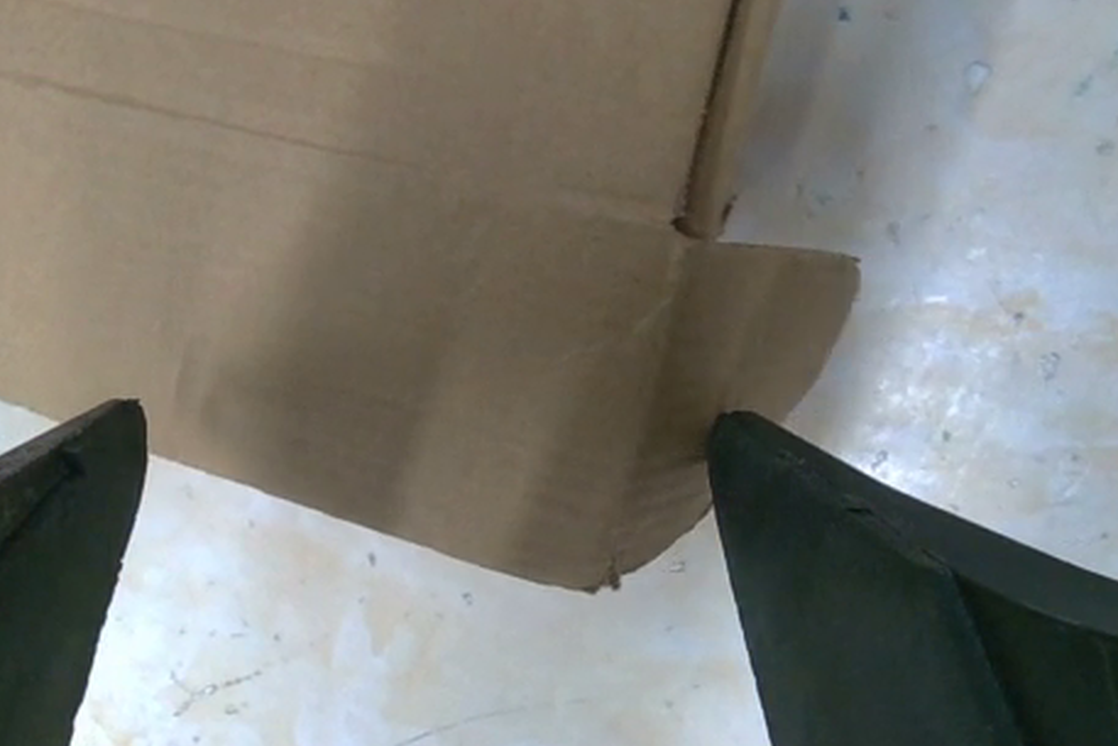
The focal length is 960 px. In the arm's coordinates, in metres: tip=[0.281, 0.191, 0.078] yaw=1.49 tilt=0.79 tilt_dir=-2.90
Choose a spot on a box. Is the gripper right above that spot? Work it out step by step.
Box: at (270, 77)
Going straight down, the gripper lands at: (416, 435)
Error right in the picture ≈ -0.024 m
Error up in the picture ≈ 0.055 m
Picture right, in the arm's axes = (cos(yaw), sin(yaw)) = (cos(1.49), sin(1.49)) = (0.081, 0.997)
Picture up, in the arm's axes = (-sin(yaw), cos(yaw)) = (-0.997, 0.081)
Move = error right · picture right + error up · picture up = -0.024 · (0.081, 0.997) + 0.055 · (-0.997, 0.081) = (-0.057, -0.019) m
New position = tip + move = (0.281, 0.191) + (-0.057, -0.019) = (0.224, 0.172) m
Length of the move = √((-0.057)² + (-0.019)²) = 0.060 m
Lined up (within 0.02 m)? 0.060 ≥ 0.02, so no
